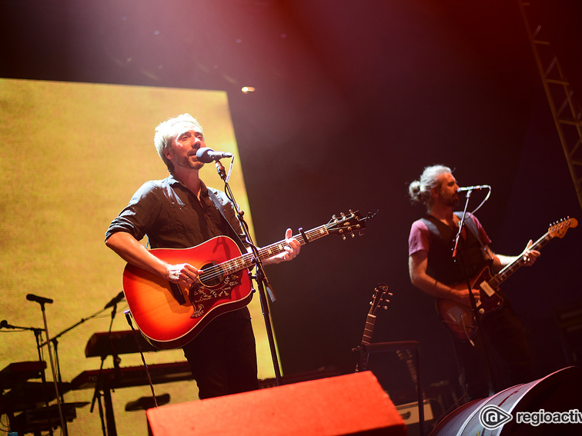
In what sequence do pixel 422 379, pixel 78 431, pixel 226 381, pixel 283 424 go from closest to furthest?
pixel 283 424 → pixel 226 381 → pixel 78 431 → pixel 422 379

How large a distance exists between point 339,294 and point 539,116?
10.7 ft

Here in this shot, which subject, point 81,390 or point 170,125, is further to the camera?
point 81,390

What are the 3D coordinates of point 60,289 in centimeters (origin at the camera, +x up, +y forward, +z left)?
(-57, 423, 184)

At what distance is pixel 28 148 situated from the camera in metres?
4.40

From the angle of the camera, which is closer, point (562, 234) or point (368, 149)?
point (562, 234)

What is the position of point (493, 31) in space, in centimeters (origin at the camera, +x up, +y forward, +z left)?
(222, 623, -240)

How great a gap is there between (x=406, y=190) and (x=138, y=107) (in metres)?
2.94

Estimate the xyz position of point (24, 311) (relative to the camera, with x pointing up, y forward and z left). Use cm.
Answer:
(-72, 407, 205)

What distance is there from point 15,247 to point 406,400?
3354mm

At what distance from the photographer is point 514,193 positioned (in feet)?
20.1

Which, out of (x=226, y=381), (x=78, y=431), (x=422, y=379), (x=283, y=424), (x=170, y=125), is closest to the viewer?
(x=283, y=424)

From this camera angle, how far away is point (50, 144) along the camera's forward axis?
4.50 m

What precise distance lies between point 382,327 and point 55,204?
3347mm

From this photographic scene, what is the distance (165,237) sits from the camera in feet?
10.0

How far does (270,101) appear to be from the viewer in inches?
219

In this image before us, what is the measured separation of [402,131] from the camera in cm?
595

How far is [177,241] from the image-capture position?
305 centimetres

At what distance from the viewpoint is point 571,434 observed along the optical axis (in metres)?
2.10

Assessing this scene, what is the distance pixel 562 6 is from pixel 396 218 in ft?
12.6

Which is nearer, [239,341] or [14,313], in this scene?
[239,341]

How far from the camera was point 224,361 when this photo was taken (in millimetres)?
2846

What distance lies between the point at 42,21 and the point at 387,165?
3.67 m
